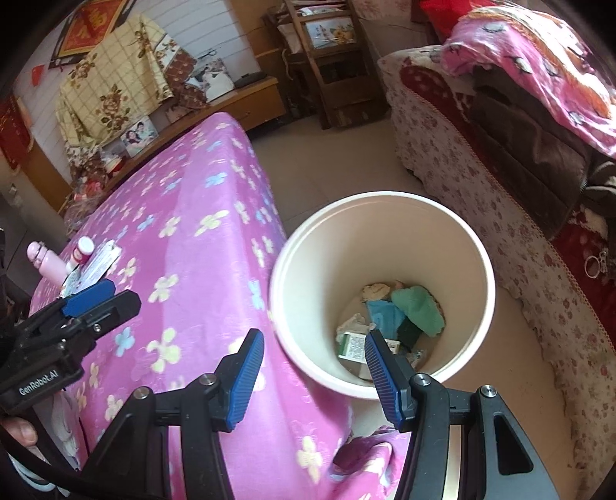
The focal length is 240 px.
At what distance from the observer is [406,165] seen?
2.625 ft

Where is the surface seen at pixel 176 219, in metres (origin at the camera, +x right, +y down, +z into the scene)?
(-0.189, -0.072, 0.286)

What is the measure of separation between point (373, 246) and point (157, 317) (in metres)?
0.336

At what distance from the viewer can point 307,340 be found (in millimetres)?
309

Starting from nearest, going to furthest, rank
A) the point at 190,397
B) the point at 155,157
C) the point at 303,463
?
the point at 190,397 → the point at 303,463 → the point at 155,157

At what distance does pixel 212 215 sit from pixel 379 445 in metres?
0.365

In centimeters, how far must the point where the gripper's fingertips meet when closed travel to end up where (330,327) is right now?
34.0

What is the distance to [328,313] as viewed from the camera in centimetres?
45.3

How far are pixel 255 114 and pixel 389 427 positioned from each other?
5.121ft

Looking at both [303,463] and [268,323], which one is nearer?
[303,463]

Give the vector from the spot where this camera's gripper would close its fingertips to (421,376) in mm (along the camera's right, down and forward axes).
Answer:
(39, 2, -55)

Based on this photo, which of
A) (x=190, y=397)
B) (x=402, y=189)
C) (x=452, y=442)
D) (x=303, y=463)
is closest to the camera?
(x=190, y=397)

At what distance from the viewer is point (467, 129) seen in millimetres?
352

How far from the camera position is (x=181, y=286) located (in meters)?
0.210

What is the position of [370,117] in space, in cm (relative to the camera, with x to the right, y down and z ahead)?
(34.7, -90.9, 115.7)

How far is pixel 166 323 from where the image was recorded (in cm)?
19.1

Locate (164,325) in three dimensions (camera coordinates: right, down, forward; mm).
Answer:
(-141, 52, 190)

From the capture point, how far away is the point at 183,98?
99.3 centimetres

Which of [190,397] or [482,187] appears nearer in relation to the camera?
[190,397]

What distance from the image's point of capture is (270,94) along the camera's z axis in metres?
1.097

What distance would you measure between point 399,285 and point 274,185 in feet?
2.624

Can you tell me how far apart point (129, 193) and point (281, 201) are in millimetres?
613

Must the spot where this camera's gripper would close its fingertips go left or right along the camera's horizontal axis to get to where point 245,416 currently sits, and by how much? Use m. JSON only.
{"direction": "left", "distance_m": 0.045}

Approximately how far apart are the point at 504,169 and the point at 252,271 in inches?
17.66

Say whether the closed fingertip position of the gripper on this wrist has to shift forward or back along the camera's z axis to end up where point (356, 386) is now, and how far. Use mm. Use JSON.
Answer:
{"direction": "forward", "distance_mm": 74}

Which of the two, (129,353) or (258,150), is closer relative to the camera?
(129,353)

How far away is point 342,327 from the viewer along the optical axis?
0.481m
